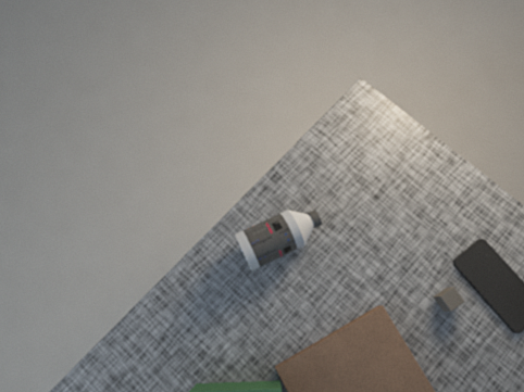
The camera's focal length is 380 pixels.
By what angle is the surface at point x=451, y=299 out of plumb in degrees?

89 deg.

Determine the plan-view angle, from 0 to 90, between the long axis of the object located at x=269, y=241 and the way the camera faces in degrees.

67 deg.

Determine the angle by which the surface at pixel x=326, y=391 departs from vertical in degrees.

90 deg.

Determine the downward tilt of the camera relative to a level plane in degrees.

73 deg.

